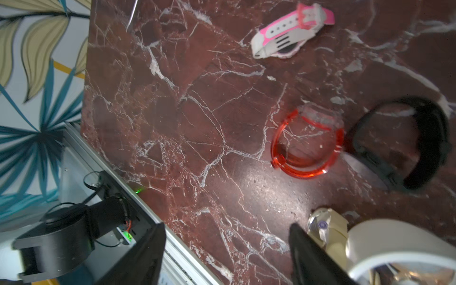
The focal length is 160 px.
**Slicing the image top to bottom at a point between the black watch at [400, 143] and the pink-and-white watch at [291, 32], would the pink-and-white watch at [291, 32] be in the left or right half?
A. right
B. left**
B

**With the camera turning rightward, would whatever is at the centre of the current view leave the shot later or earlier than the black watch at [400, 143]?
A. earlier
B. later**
A

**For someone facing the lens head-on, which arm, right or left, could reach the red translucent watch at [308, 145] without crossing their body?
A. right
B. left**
B

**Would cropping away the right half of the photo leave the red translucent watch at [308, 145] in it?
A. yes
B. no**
B

